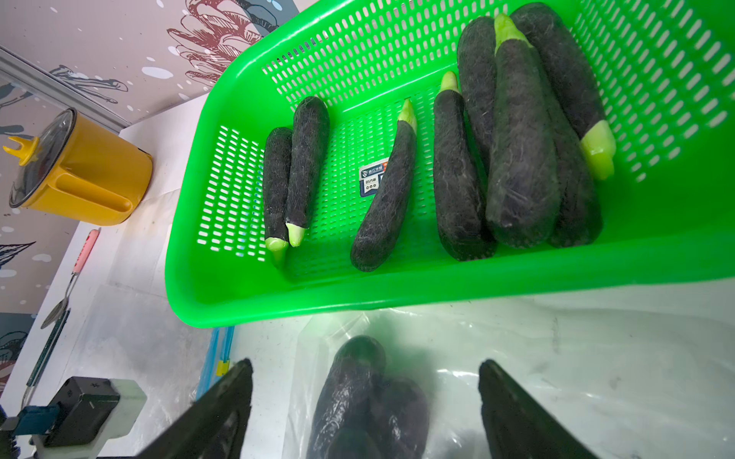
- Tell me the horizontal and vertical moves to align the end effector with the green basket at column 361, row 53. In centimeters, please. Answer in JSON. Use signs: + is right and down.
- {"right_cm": -0.7, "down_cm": -11.8}
